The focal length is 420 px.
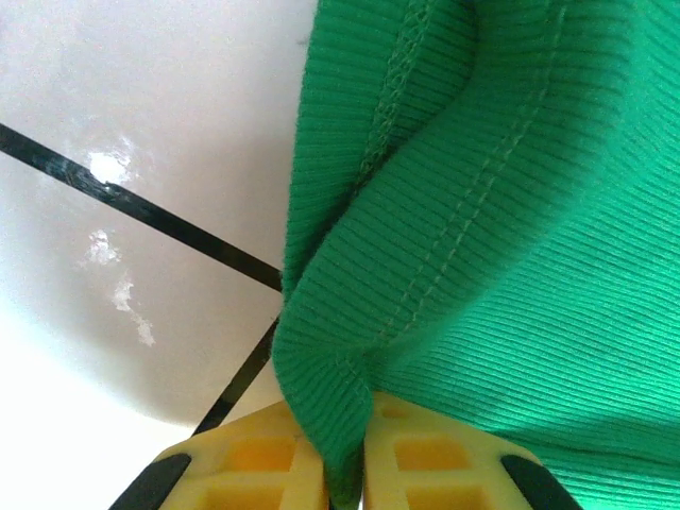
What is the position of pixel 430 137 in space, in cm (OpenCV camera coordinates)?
(1.4, -1.8, 6.5)

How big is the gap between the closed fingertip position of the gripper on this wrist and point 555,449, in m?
0.05

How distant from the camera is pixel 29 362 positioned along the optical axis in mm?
78

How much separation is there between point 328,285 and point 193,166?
0.03m

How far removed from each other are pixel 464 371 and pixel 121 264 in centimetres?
6.8

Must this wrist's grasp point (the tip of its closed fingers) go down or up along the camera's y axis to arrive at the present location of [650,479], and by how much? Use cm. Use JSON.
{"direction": "down", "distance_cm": 1.9}

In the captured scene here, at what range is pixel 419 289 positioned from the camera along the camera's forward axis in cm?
6.4

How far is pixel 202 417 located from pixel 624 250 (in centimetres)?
9.0

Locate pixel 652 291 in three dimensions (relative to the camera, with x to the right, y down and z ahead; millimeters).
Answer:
(62, 7, 82)

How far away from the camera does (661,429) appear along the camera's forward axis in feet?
0.33

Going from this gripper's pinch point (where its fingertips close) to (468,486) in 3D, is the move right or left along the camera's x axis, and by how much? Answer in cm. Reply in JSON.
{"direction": "right", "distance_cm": 1.7}

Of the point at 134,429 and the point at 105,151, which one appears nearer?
the point at 105,151

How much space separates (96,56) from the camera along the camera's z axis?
0.06 metres

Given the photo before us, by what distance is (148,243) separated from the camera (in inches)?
2.75

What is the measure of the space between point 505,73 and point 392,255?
1.22 inches

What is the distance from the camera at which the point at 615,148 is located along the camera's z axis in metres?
0.06

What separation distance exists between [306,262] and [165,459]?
37 millimetres

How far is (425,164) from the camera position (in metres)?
0.06

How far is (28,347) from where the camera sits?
76mm

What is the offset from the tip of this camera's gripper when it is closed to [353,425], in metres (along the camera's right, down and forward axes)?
(0.001, -0.006, -0.023)

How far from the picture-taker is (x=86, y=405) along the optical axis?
0.08 meters

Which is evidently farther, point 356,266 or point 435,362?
point 435,362

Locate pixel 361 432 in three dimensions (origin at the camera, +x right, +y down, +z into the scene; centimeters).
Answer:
(0.4, 3.0, 7.2)

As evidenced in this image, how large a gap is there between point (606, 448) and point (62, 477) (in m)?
0.13

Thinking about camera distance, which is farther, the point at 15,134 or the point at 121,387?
the point at 121,387
